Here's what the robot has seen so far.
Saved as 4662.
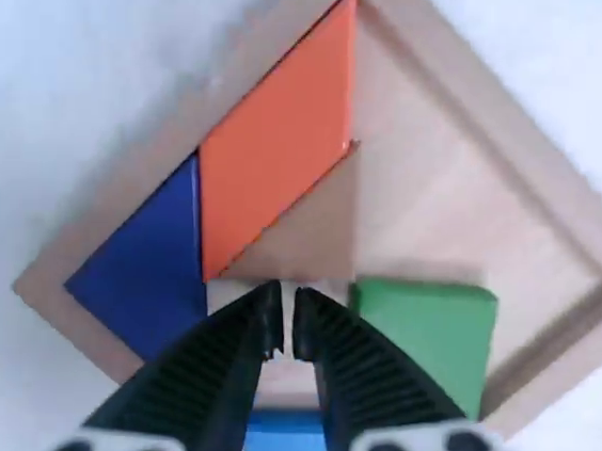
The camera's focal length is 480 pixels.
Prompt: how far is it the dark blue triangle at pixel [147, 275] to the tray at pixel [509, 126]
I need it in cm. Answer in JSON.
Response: {"value_cm": 9.7}

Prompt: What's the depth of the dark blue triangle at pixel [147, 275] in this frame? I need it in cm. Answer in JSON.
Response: {"value_cm": 12.3}

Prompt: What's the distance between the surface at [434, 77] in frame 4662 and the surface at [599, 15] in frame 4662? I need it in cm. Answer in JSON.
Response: {"value_cm": 4.1}

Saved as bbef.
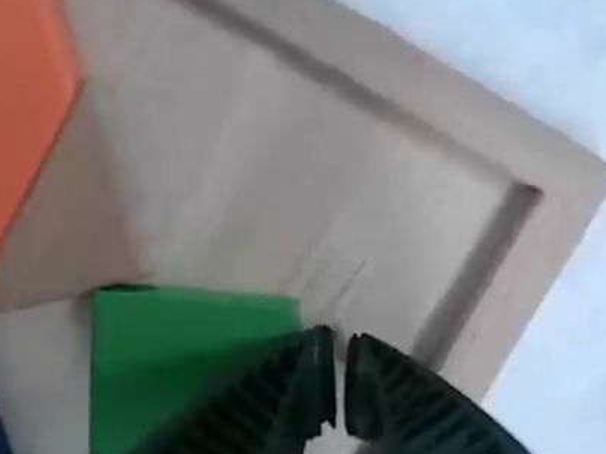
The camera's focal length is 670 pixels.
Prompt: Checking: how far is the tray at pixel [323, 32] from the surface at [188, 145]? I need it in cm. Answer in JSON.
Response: {"value_cm": 3.1}

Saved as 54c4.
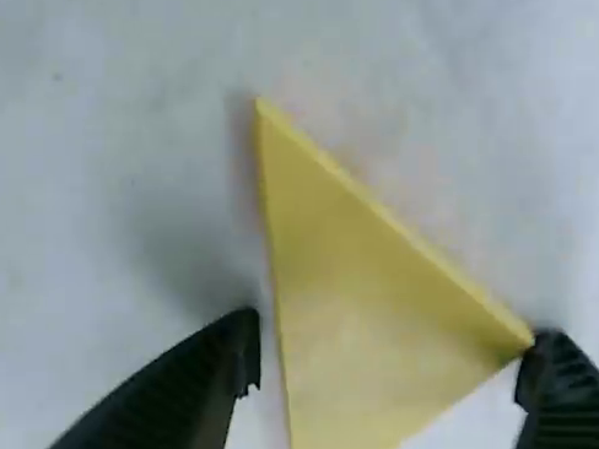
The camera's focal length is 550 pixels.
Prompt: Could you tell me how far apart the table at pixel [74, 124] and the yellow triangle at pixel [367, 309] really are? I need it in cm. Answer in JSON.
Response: {"value_cm": 7.1}

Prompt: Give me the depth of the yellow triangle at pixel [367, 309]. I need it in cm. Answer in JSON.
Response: {"value_cm": 12.1}

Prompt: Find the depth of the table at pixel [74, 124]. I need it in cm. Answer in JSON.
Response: {"value_cm": 10.8}

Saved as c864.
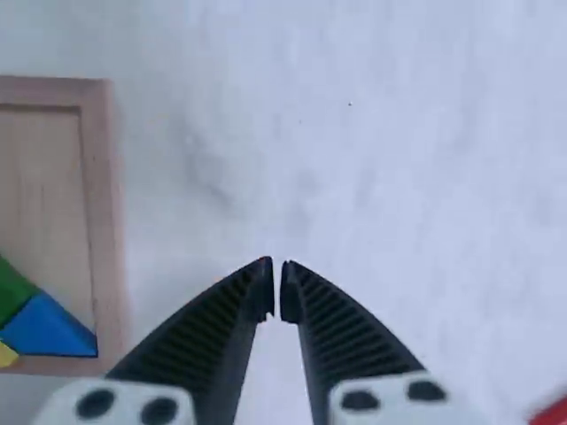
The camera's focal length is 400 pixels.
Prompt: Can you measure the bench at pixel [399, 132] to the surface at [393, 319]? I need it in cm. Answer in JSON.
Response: {"value_cm": 7.7}

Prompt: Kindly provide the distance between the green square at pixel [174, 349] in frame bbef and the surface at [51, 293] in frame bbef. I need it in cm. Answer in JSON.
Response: {"value_cm": 2.5}

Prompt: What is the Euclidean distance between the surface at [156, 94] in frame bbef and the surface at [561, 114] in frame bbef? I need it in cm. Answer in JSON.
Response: {"value_cm": 7.2}

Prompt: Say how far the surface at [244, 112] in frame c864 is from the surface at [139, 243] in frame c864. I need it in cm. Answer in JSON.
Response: {"value_cm": 6.7}

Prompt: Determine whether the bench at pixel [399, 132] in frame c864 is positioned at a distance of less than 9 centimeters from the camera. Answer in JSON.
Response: {"value": false}

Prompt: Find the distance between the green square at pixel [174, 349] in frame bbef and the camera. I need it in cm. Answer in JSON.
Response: {"value_cm": 12.2}

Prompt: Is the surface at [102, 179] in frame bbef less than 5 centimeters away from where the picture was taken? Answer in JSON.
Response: {"value": false}

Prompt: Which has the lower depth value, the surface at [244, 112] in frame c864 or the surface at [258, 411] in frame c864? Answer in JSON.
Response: {"value": "surface at [244, 112] in frame c864"}

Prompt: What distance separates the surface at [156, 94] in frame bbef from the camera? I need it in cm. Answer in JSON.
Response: {"value_cm": 12.3}

